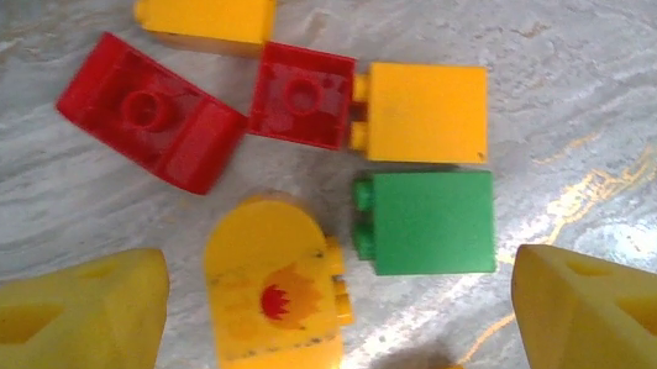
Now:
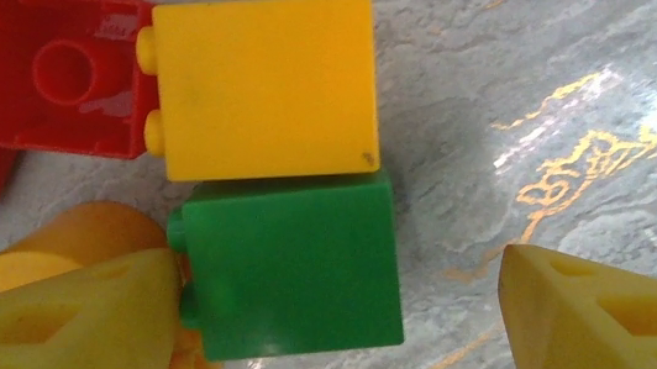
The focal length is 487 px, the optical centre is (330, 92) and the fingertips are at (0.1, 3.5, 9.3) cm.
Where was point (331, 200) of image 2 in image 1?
[459, 177]
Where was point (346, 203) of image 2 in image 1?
[467, 179]
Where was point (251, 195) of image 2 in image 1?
[414, 172]
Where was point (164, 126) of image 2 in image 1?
[371, 129]
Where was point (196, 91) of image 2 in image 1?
[391, 111]
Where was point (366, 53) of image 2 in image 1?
[481, 99]
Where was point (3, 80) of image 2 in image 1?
[264, 97]
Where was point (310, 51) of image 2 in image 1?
[453, 94]
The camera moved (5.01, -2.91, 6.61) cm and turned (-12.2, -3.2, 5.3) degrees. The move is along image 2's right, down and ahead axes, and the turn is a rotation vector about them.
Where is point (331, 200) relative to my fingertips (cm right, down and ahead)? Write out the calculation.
Same point in image 1: (459, 177)
Lens distortion: small
With the camera's turn undone = (459, 177) rotated by (12.2, 3.2, -5.3) degrees = (490, 60)
Parallax in x = 490 - 331 = 159 px
Pixels from centre = 490 - 330 = 160 px
Depth = (focal length * move right - pixels from centre * move ahead) / parallax = (487 * 5.01 - 160 * 6.61) / 159 = (2439.87 - 1057.6) / 159 = 1382.27 / 159 = 8.7 cm
Right of the camera = (x - centre x) * depth / focal length = (331 - 330) * 8.7 / 487 = 0.0 cm
Down from the camera = (y - centre y) * depth / focal length = (200 - 92) * 8.7 / 487 = 1.9 cm
Offset = (right, down, depth) - fingertips = (0.0, 1.9, 8.7) - (0.1, 3.5, 9.3) = (-0.1, -1.6, -0.6) cm
Between the fingers? maybe
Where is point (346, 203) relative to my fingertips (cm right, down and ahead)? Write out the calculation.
Same point in image 1: (467, 179)
Lens distortion: small
With the camera's turn undone = (467, 179) rotated by (12.2, 3.2, -5.3) degrees = (498, 61)
Parallax in x = 498 - 346 = 152 px
Pixels from centre = 498 - 330 = 168 px
Depth = (focal length * move right - pixels from centre * move ahead) / parallax = (487 * 5.01 - 168 * 6.61) / 152 = (2439.87 - 1110.48) / 152 = 1329.39 / 152 = 8.7 cm
Right of the camera = (x - centre x) * depth / focal length = (346 - 330) * 8.7 / 487 = 0.3 cm
Down from the camera = (y - centre y) * depth / focal length = (203 - 92) * 8.7 / 487 = 2.0 cm
Offset = (right, down, depth) - fingertips = (0.3, 2.0, 8.7) - (0.1, 3.5, 9.3) = (0.2, -1.5, -0.6) cm
Between the fingers? maybe
